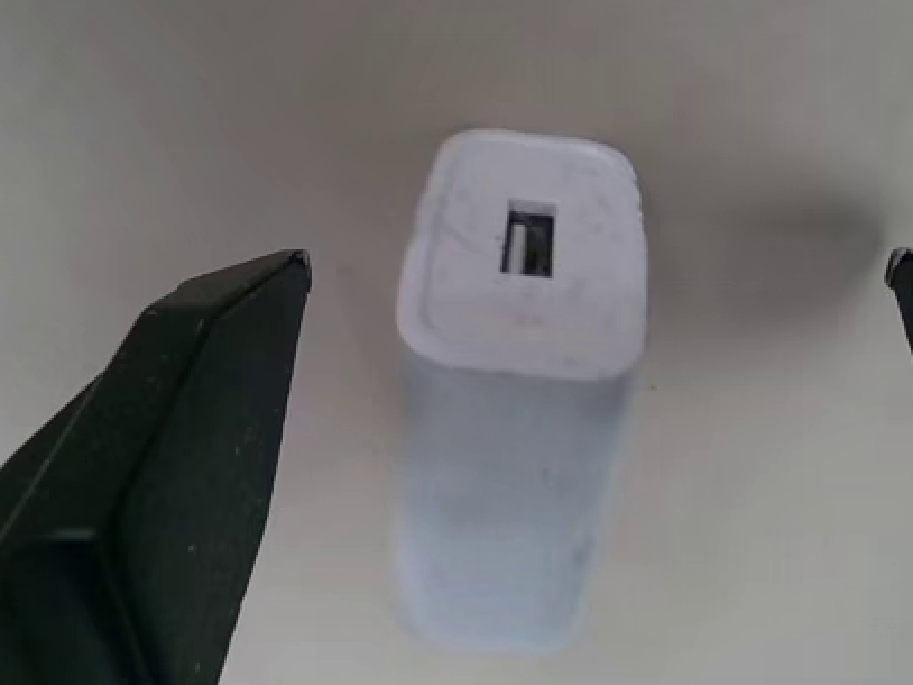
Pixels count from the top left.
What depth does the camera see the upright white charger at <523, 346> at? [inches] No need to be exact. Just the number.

3

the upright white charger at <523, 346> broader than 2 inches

nope

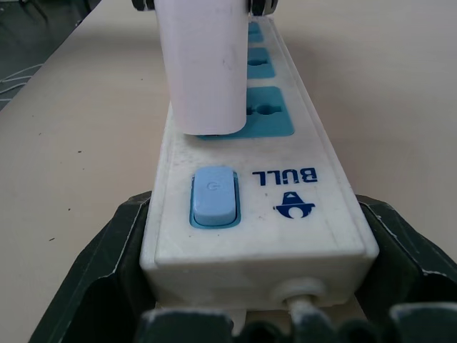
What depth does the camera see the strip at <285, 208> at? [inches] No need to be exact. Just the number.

3

